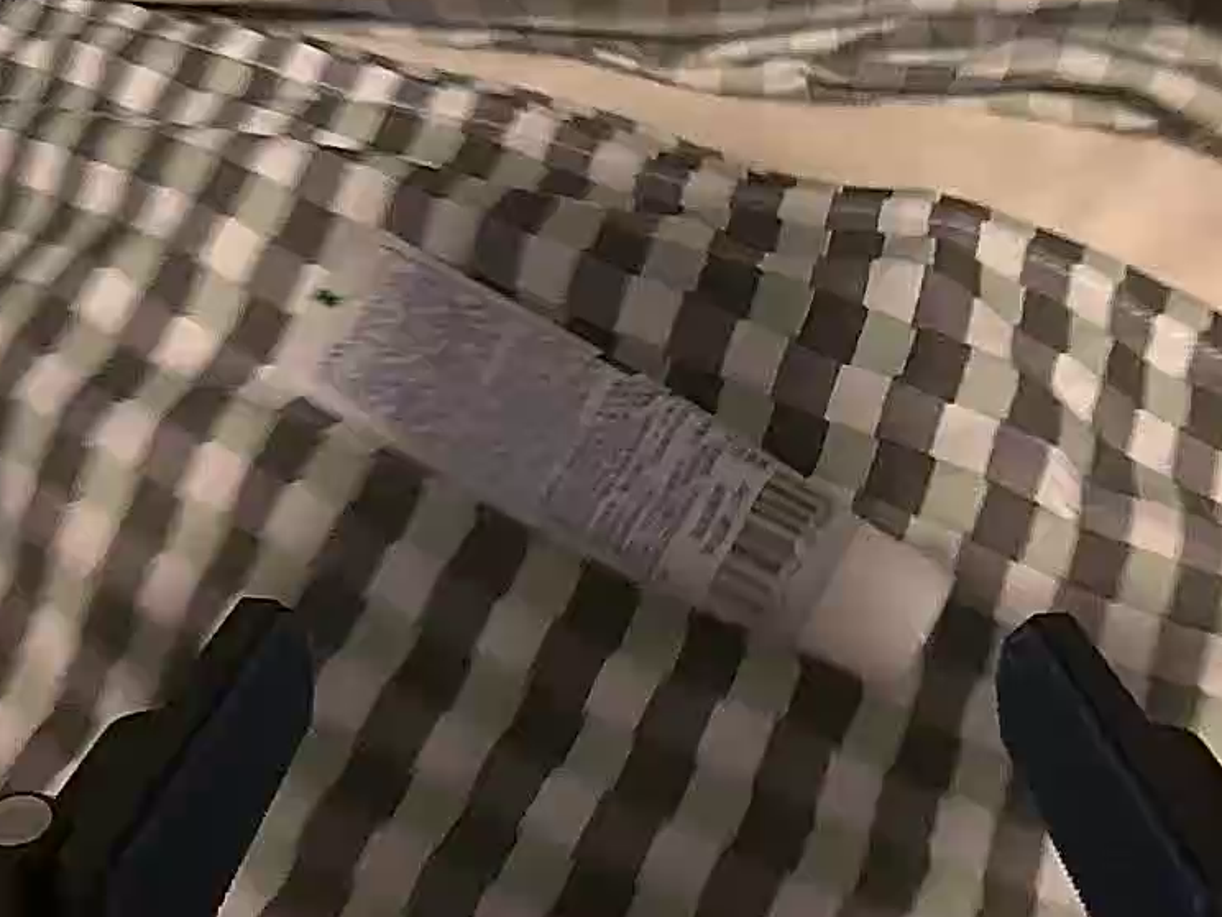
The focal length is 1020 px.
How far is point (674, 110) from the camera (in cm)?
20.6
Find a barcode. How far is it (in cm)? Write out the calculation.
Pixel: (782, 518)
Edges: (732, 617), (802, 483)
Apparent size = √((802 − 732)² + (617 − 483)²) = 151 px
Real size ≈ 2.2 cm
Depth = focal length × real size ÷ apparent size = 1020 × 2.2 ÷ 151 = 14.9 cm
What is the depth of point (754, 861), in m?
0.129
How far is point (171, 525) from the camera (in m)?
0.151
